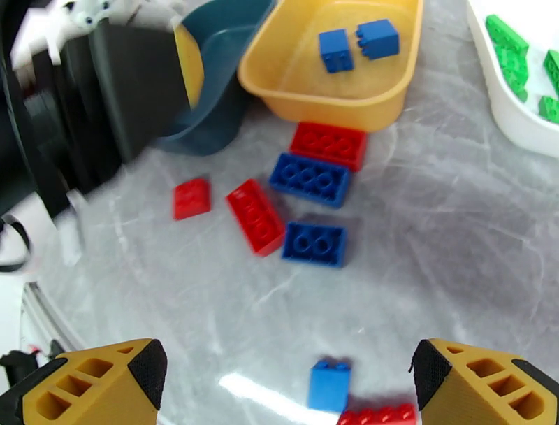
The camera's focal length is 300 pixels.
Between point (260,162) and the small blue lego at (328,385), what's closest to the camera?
the small blue lego at (328,385)
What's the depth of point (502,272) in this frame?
19.1 cm
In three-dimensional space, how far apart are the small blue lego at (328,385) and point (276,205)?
16.6 cm
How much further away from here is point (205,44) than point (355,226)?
14.2 cm
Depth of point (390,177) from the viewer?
24.8 cm
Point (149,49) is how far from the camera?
8.9 cm
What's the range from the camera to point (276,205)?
27.6 cm
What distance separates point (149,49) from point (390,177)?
21.5 cm
